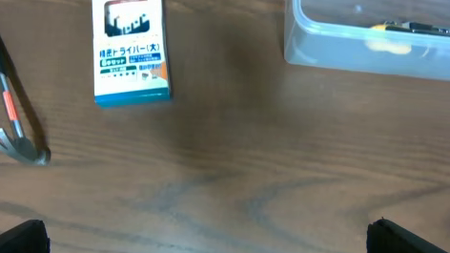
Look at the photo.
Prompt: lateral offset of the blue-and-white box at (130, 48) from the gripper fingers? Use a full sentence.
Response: Compared with the fingertips, the blue-and-white box at (130, 48) sits off to the side by 9.2 cm to the left.

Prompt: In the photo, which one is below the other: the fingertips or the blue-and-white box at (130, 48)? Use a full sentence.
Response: In the photo, the fingertips are below the blue-and-white box at (130, 48).

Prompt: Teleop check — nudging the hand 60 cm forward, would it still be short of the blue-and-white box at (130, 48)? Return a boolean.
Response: false

